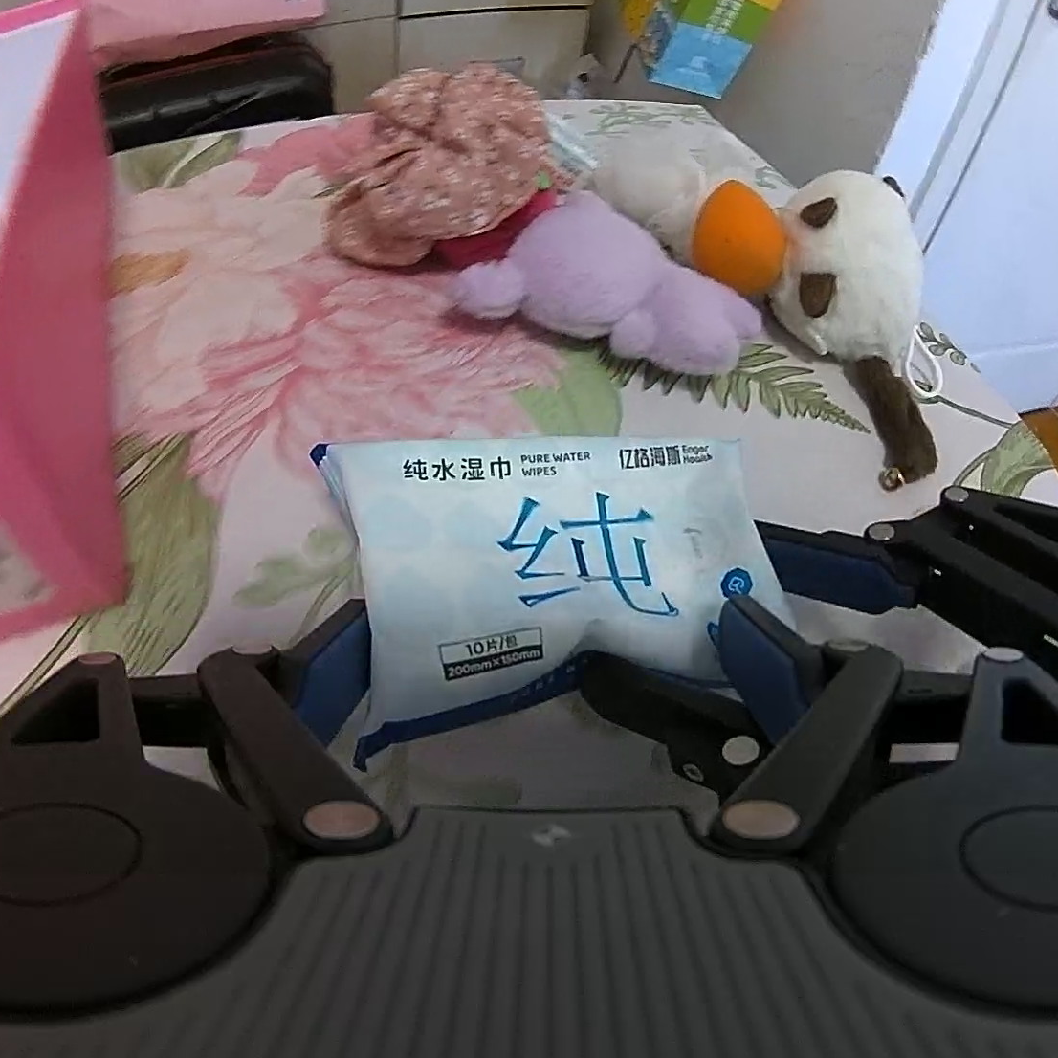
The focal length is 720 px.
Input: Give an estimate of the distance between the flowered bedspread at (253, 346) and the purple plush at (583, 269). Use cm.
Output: 13 centimeters.
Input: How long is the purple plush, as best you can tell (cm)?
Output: 10 centimeters.
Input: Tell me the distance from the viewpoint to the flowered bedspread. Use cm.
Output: 26 centimeters.
